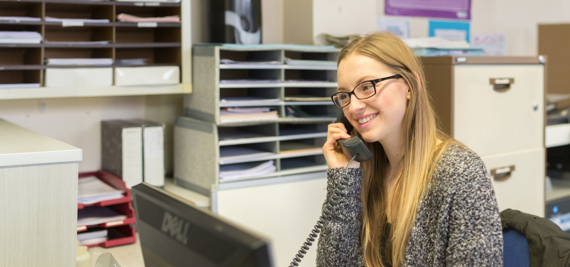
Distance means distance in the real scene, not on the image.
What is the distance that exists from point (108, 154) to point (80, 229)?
0.37 m

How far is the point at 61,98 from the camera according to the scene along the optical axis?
1615 millimetres

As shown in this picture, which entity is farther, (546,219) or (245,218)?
(245,218)

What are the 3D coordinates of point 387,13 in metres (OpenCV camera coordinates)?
(0.47, -0.55, 2.11)

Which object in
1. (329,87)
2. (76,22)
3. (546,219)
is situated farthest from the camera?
(329,87)

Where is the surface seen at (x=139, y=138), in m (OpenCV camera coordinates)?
(-0.49, 0.02, 1.54)

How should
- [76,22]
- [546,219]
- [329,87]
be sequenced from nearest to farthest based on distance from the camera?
1. [546,219]
2. [76,22]
3. [329,87]

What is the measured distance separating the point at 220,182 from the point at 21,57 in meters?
0.78

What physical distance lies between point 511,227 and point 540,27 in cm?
180

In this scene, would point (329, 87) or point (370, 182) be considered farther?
point (329, 87)

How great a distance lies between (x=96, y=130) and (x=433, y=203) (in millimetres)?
1249

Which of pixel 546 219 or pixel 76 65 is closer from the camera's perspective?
pixel 546 219

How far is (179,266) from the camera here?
1.73ft

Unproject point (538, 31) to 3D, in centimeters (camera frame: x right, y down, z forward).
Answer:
(135, -54, 245)

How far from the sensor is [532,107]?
1801mm

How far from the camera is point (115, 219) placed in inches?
55.2

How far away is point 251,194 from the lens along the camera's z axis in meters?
1.56

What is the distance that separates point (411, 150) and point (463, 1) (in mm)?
1622

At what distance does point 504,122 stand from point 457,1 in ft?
2.78

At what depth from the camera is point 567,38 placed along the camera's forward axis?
2348 mm

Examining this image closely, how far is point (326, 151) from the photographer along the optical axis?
118cm

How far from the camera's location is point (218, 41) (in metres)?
1.62

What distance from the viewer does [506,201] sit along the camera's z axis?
1771 mm
